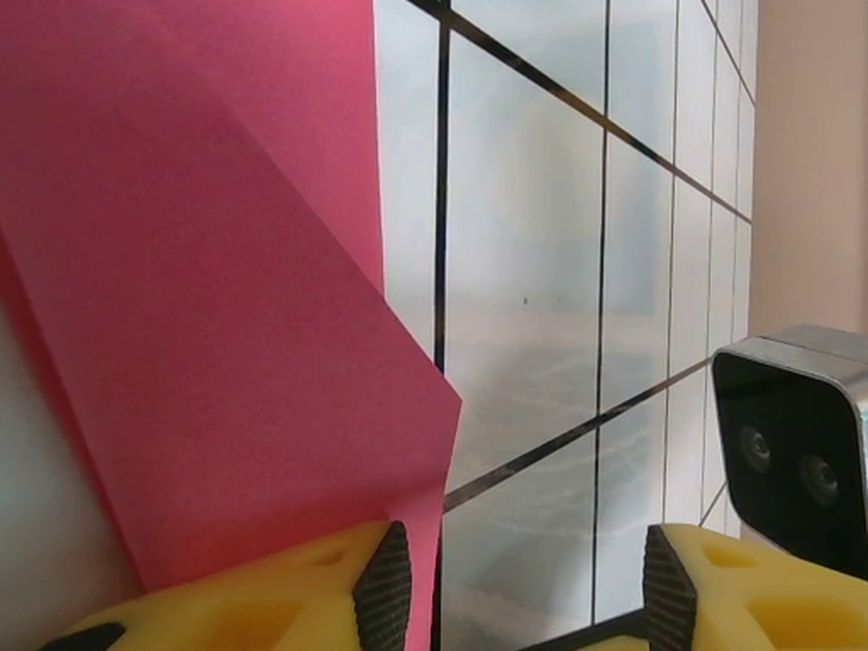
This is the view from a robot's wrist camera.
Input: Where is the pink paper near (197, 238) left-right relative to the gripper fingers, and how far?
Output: 0.041 m to the left
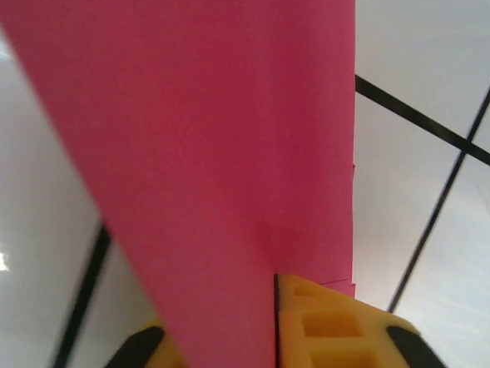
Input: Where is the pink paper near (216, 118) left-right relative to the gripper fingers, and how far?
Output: 0.014 m to the left
